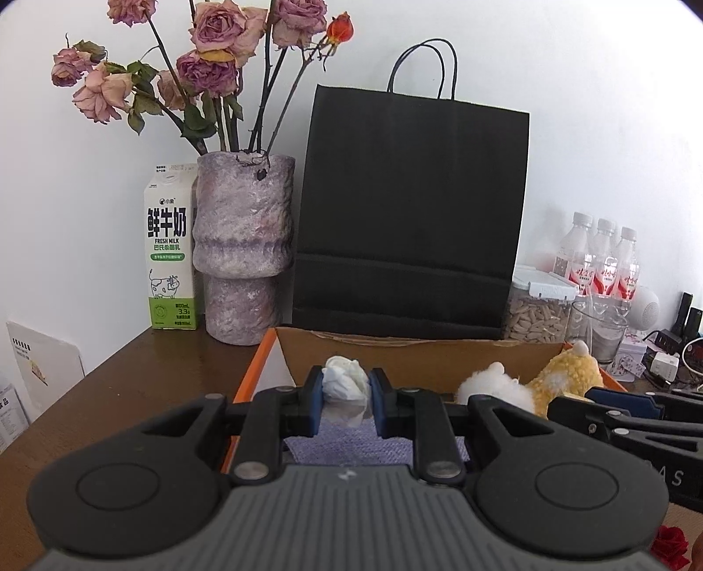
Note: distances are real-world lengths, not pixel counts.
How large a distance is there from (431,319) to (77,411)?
410 mm

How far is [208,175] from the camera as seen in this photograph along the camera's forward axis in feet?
1.11

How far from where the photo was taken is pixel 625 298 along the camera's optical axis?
409 millimetres

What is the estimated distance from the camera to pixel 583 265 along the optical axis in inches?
15.67

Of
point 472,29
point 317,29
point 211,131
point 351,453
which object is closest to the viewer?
point 351,453

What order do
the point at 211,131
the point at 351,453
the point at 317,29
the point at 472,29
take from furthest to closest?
1. the point at 472,29
2. the point at 211,131
3. the point at 317,29
4. the point at 351,453

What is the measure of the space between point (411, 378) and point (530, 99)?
452mm

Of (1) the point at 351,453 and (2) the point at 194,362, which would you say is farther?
(2) the point at 194,362

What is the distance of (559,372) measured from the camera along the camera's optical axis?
8.87 inches

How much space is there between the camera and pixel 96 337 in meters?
0.56

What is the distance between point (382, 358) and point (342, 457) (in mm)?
163

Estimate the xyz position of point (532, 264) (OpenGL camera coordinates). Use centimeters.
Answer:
(29.4, 4.8, -46.4)

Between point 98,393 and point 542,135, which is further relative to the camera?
point 542,135

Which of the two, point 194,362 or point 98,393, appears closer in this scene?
point 98,393

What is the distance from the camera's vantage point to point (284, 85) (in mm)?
400

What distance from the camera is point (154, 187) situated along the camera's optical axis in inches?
14.45

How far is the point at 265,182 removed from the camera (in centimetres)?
34.9

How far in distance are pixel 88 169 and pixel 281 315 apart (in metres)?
0.49

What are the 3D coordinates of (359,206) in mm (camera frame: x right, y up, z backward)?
(13, 97, -352)

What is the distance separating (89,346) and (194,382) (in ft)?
1.62

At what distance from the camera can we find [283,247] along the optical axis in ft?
1.29

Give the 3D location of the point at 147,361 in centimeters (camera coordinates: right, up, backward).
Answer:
(-24.3, -8.1, -34.0)

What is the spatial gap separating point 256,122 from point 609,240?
548 millimetres
